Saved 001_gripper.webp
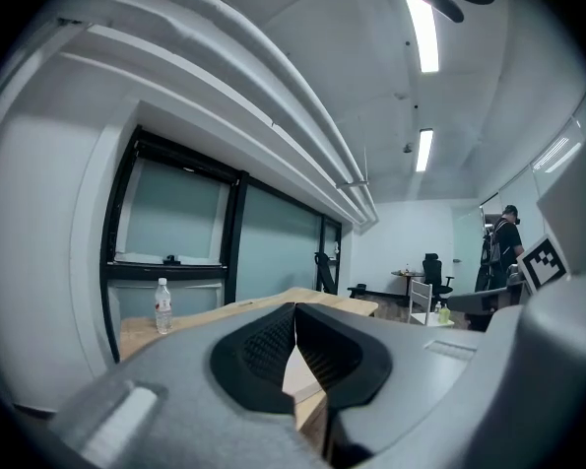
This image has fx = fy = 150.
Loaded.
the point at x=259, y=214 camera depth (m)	1.56
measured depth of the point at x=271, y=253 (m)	1.70
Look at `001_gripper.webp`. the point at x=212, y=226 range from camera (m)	1.15
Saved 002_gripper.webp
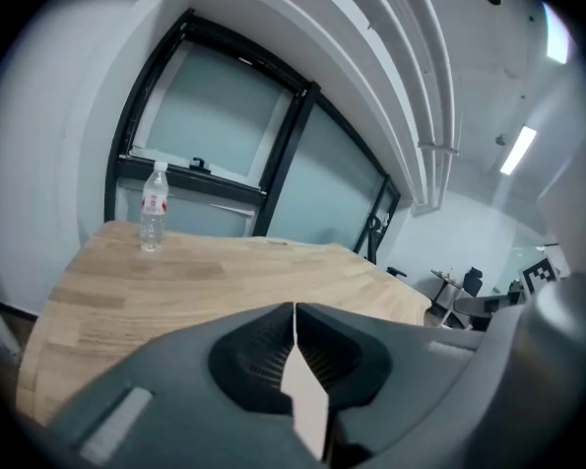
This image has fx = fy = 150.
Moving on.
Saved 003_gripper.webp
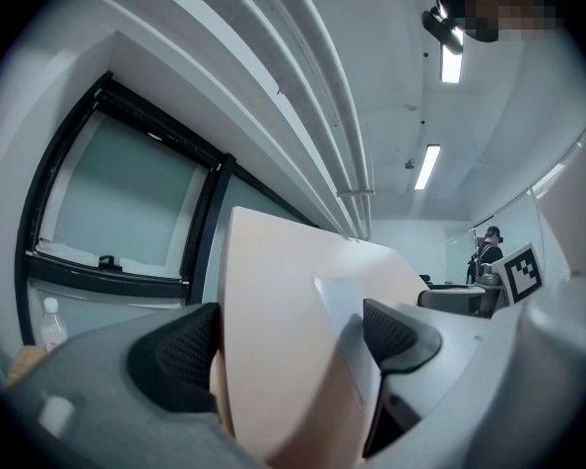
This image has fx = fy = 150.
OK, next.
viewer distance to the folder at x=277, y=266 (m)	0.09
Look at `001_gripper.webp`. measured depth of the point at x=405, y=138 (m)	2.14
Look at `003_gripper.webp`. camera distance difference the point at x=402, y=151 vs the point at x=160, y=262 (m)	1.49
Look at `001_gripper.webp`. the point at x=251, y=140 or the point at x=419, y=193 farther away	point at x=419, y=193
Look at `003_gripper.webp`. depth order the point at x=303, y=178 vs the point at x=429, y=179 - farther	point at x=429, y=179
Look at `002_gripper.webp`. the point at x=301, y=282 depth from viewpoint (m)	0.47
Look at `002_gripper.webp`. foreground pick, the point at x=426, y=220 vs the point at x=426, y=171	point at x=426, y=171
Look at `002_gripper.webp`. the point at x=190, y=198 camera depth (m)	0.75
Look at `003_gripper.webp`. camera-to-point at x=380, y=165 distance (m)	2.69
